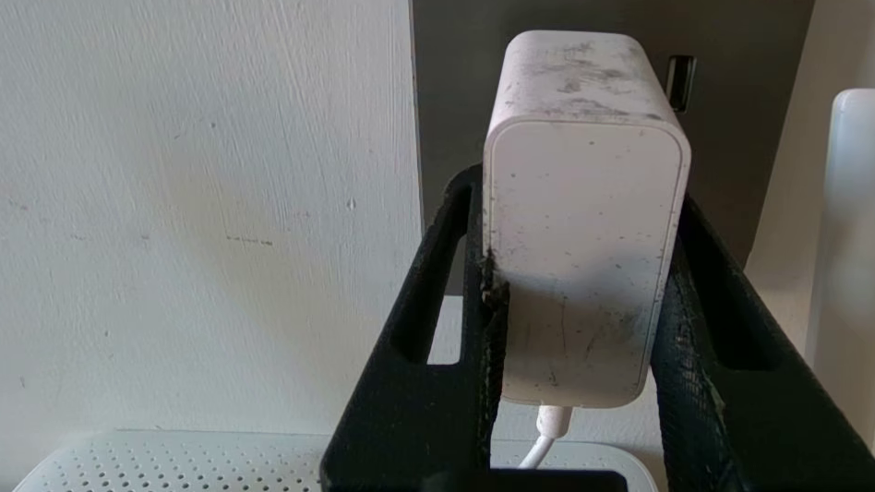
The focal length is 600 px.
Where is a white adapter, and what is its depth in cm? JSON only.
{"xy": [588, 145], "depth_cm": 8.6}
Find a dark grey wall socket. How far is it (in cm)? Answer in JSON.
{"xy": [711, 6], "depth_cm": 13.4}
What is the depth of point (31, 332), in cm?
18.2
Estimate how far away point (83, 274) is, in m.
0.173
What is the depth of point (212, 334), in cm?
18.4
